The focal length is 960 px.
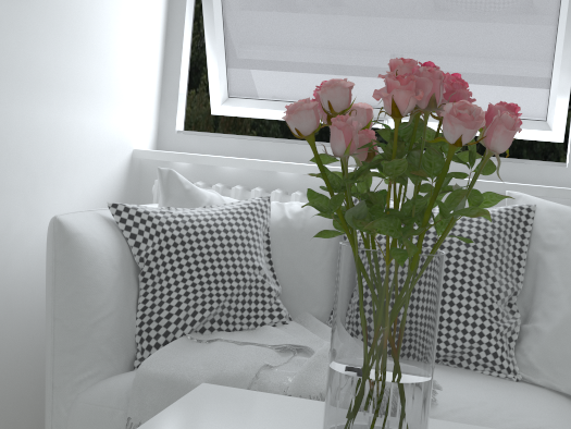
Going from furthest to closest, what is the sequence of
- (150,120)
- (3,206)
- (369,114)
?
(150,120)
(3,206)
(369,114)

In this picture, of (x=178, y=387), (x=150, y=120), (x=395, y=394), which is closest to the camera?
(x=395, y=394)

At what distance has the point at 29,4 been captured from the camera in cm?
237

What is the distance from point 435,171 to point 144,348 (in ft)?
3.85

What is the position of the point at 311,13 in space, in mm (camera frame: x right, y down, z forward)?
(92, -710, 3406)

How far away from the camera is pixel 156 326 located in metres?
2.34

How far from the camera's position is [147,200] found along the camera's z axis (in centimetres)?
321

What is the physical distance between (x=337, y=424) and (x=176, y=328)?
938mm

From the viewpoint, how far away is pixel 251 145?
128 inches

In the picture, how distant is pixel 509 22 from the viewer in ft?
10.7

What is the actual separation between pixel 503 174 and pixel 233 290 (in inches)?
43.5

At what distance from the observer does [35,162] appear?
2482 mm

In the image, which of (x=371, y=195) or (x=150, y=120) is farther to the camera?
(x=150, y=120)

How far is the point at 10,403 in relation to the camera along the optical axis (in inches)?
98.1

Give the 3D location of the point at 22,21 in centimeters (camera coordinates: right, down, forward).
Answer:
(-65, -48, 234)

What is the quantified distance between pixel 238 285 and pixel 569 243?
0.85m

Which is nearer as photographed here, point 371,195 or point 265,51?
point 371,195

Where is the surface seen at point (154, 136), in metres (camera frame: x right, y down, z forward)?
(-0.45, -0.27, 3.31)

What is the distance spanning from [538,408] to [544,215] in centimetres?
63

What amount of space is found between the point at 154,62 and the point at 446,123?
83.4 inches

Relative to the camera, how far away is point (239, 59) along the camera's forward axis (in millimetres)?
3573

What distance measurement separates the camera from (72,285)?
7.11 feet

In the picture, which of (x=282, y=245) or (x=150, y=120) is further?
(x=150, y=120)
